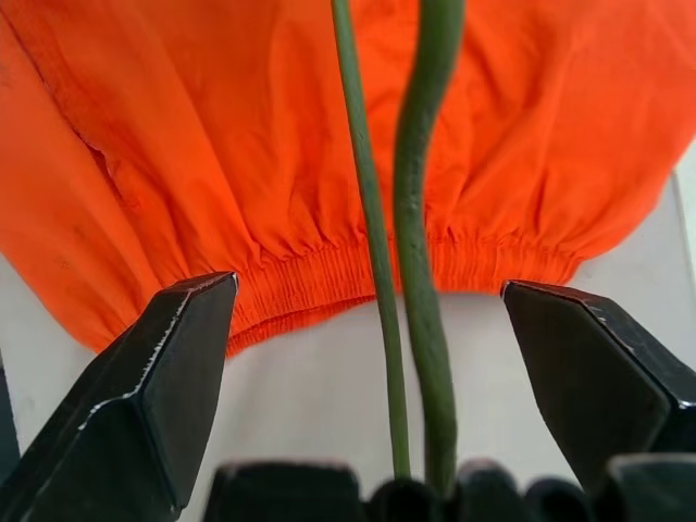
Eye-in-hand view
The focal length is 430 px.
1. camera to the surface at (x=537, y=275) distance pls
It's 19.4 centimetres away.
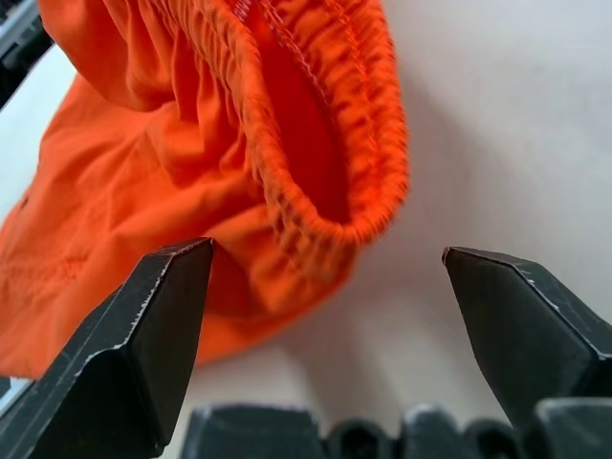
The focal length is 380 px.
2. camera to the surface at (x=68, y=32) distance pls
It's 18.9 centimetres away.
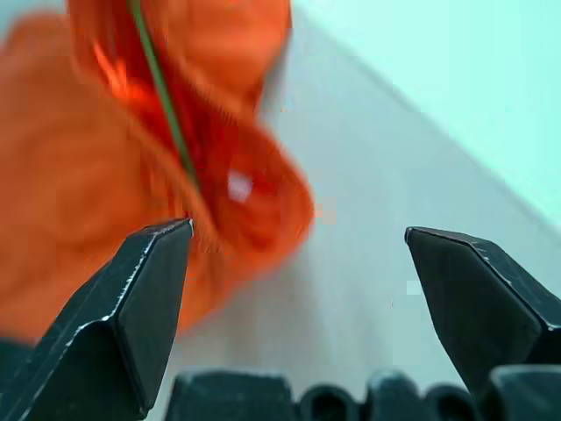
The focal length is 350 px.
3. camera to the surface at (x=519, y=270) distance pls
It's 6.6 centimetres away.
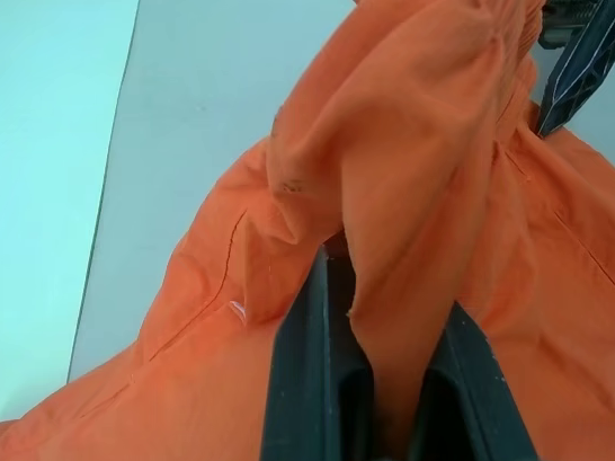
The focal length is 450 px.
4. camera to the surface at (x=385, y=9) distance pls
It's 7.7 centimetres away.
